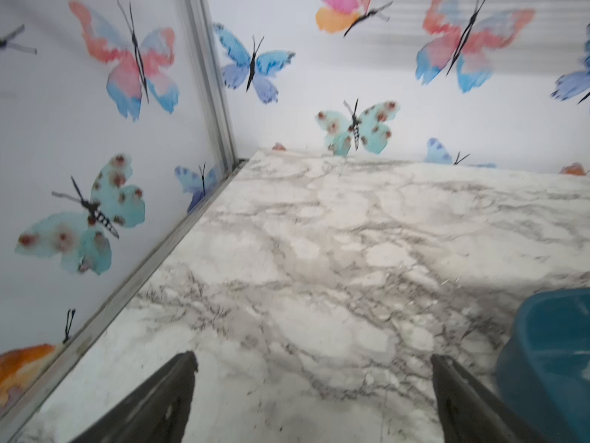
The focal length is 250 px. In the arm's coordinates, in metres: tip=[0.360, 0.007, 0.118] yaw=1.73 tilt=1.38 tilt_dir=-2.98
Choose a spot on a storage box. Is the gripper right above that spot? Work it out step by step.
Storage box: pixel (586, 356)
Spot straight below the gripper: below the picture
Offset right in the picture ≈ 0.227 m
Offset up in the picture ≈ 0.057 m
Picture right, in the arm's axes = (cos(yaw), sin(yaw)) = (cos(1.73), sin(1.73)) = (-0.159, 0.987)
Picture up, in the arm's axes = (-sin(yaw), cos(yaw)) = (-0.987, -0.159)
Move = offset right * picture right + offset up * picture up = 0.227 * (-0.159, 0.987) + 0.057 * (-0.987, -0.159) = (-0.092, 0.215) m
New position = tip + move = (0.360, 0.007) + (-0.092, 0.215) = (0.268, 0.222) m
Distance to move = sqrt((-0.092)^2 + 0.215^2) = 0.234 m
Lined up (within 0.02 m)? 0.234 >= 0.02, so no
